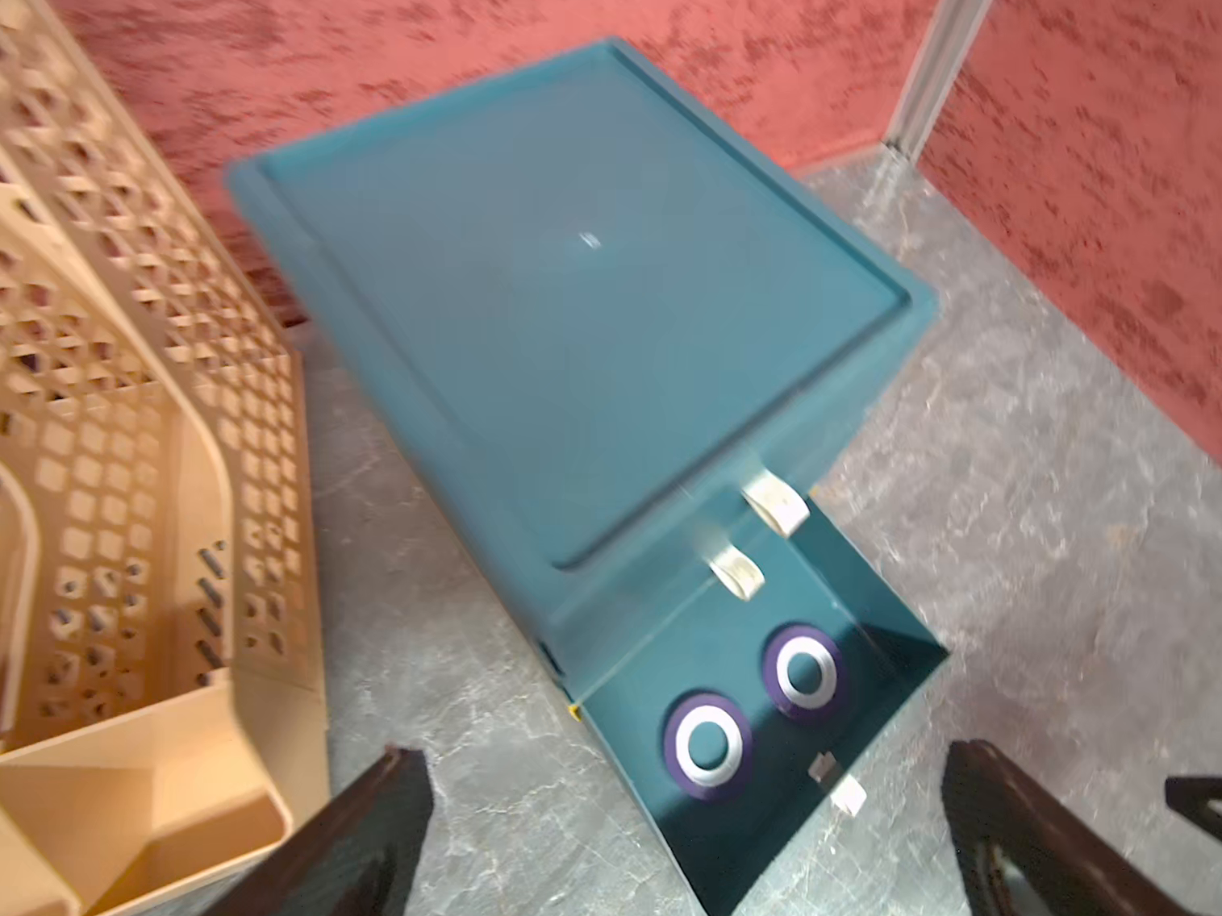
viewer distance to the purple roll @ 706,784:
32.1 cm
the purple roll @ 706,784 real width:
5.5 cm
